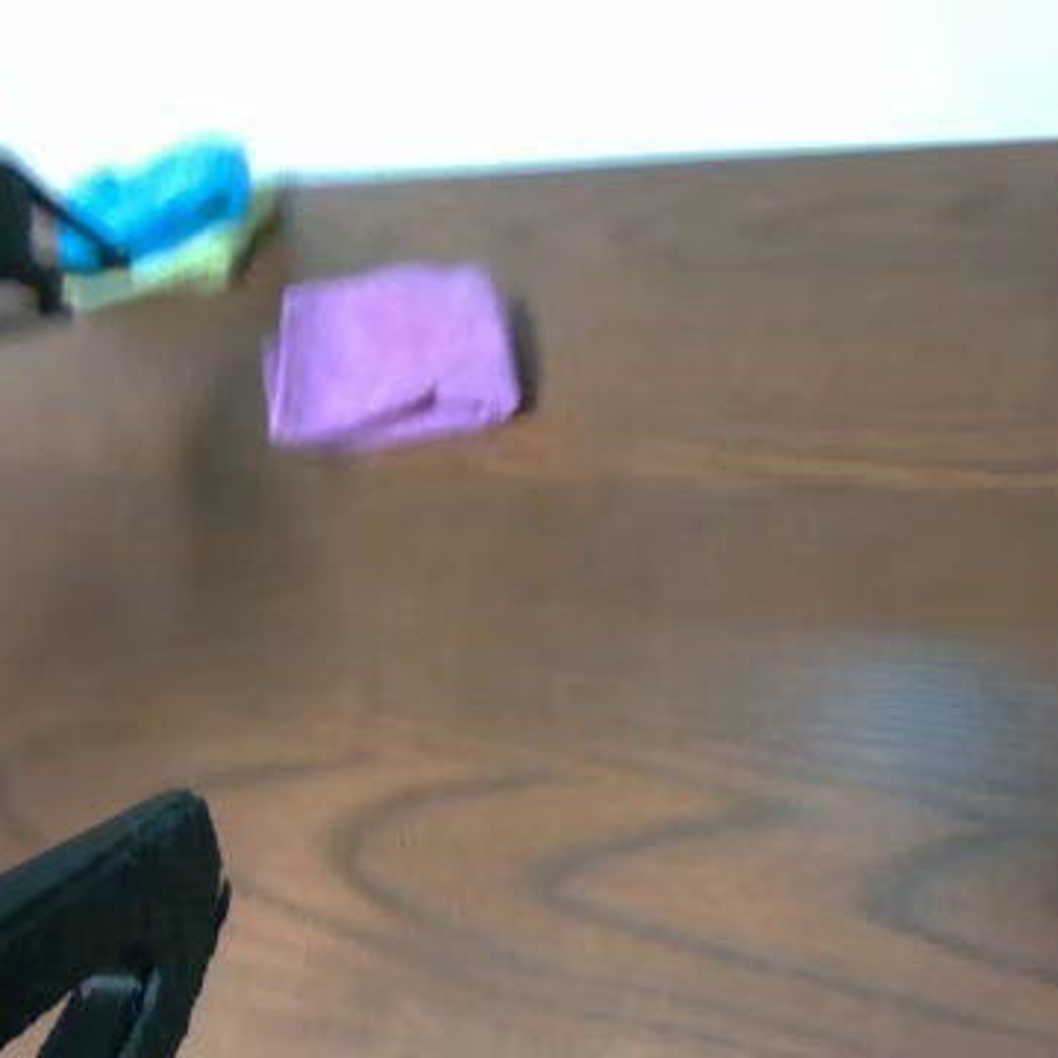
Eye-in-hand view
**How wide is the purple cloth at 389,368 from the gripper's point of view in cm?**
15.7

**Give the depth of the purple cloth at 389,368 relative to the camera. Answer in cm.**
59.2

